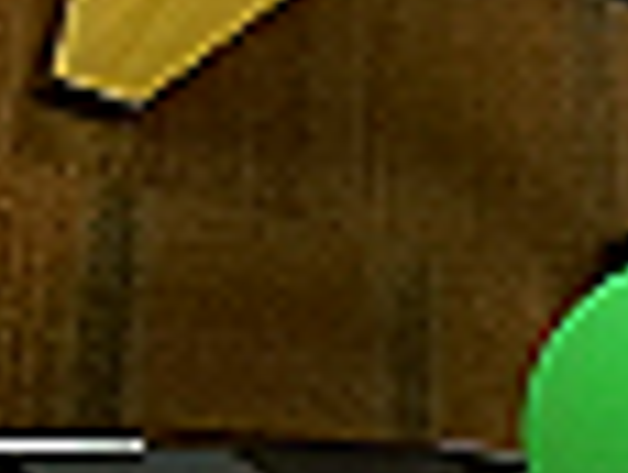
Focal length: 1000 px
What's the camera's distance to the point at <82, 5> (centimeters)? From the lens, the point at <82, 5> is about 81 cm away.
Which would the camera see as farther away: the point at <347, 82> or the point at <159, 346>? Between the point at <347, 82> and the point at <159, 346>, the one lying at greater depth is the point at <347, 82>.
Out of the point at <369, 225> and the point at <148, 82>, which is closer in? Comparing the point at <369, 225> with the point at <148, 82>, the nearer to the camera is the point at <148, 82>.
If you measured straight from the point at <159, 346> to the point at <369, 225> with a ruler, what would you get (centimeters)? The vector from the point at <159, 346> to the point at <369, 225> has a length of 25 cm.
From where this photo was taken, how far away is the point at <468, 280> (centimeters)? The distance between the camera and the point at <468, 280> comes out to 107 cm.
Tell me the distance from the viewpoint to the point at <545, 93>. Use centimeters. The point at <545, 93> is at a depth of 118 cm.
